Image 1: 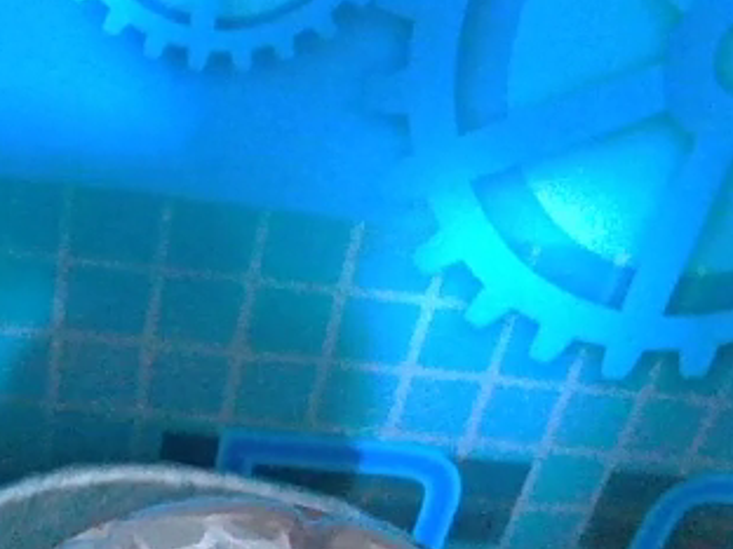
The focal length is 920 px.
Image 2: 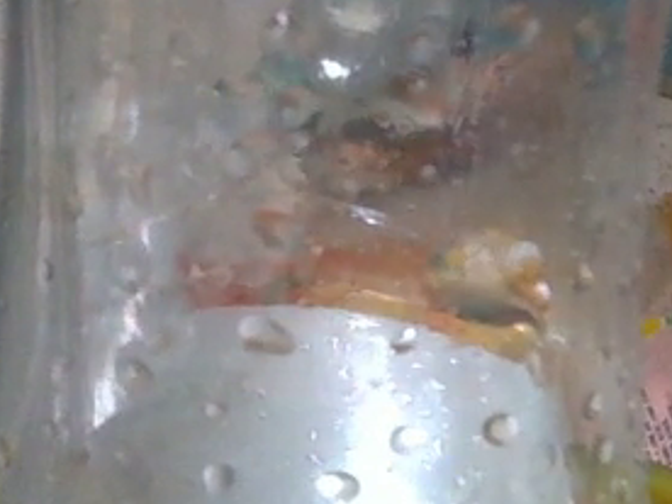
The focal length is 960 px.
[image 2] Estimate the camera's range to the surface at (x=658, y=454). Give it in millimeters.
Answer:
Maybe 329 millimeters.
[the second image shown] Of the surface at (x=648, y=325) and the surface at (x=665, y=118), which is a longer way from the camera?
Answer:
I'd go with the surface at (x=665, y=118).
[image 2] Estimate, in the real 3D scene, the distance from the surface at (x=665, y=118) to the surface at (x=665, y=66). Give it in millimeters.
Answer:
Best guess: 28 millimeters.
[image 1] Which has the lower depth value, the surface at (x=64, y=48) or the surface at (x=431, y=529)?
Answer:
It's the surface at (x=64, y=48).
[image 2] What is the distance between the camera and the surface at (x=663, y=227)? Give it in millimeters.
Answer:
Around 386 millimeters.
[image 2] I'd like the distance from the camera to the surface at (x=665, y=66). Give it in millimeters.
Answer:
438 millimeters.
